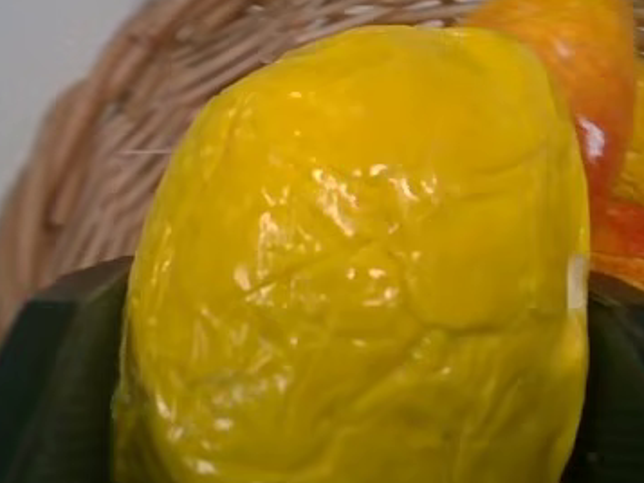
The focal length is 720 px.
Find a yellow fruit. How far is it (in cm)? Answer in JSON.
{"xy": [359, 330], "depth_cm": 6.7}
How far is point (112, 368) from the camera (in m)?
0.079
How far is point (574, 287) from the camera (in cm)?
7.4
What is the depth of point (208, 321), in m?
0.071
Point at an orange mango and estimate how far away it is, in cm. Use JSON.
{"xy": [576, 58], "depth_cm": 16.0}
